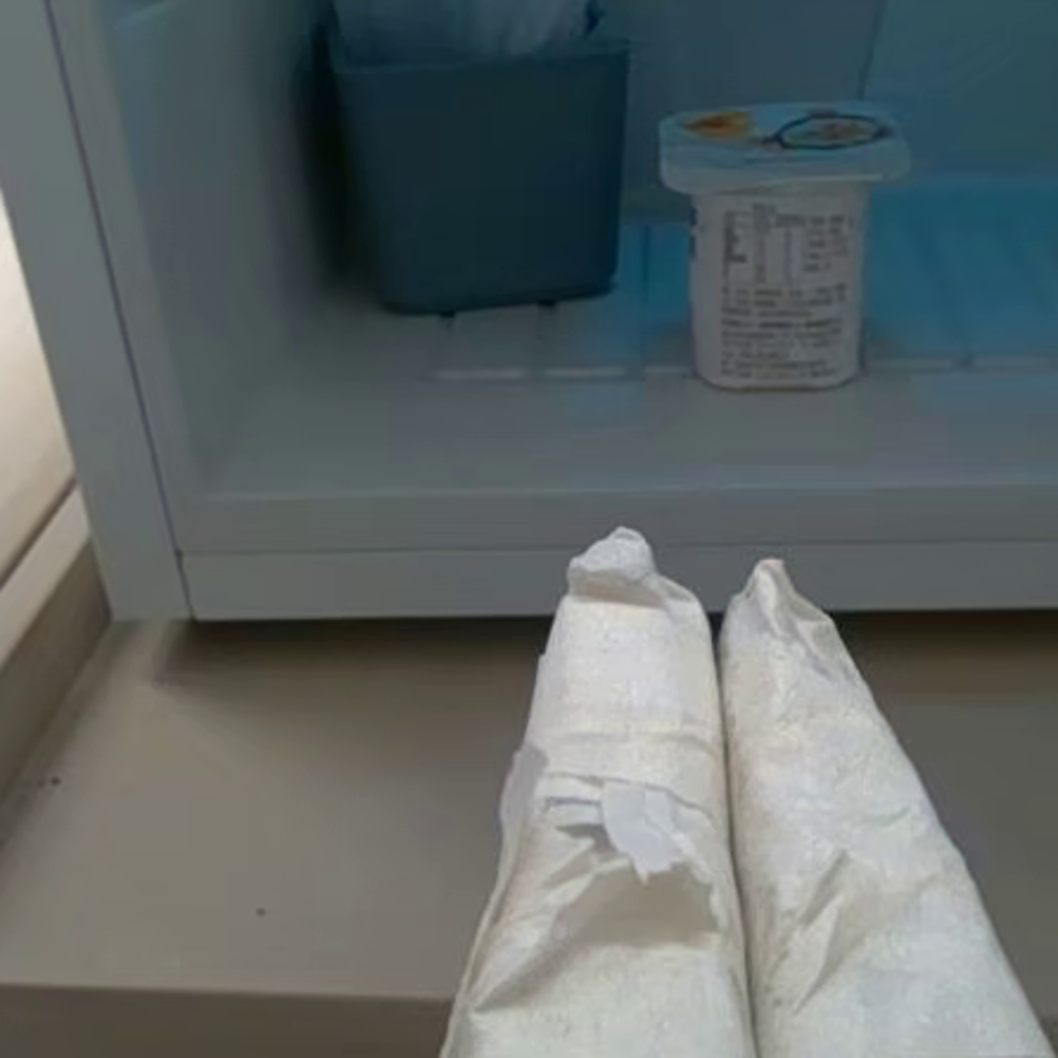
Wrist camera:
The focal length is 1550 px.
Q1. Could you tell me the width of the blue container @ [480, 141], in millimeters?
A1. ~80 mm.

